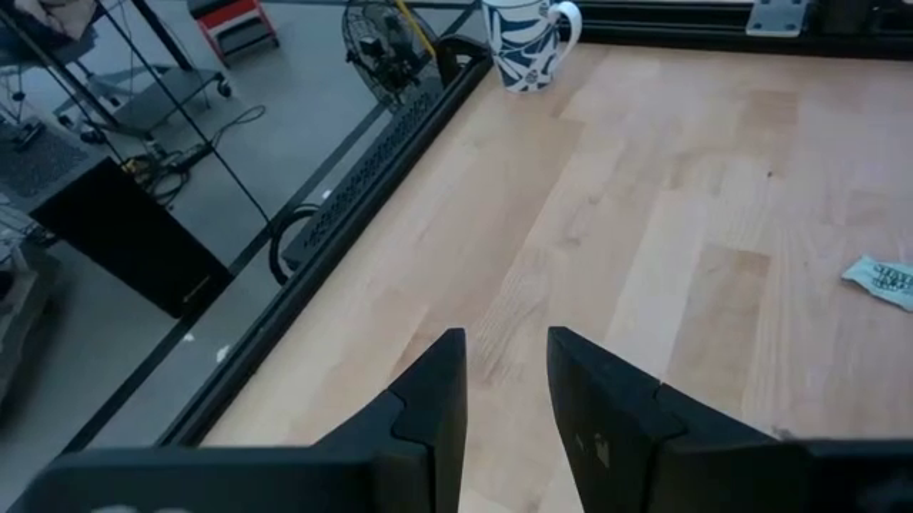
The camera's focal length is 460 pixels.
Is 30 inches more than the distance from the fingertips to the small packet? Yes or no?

Yes.

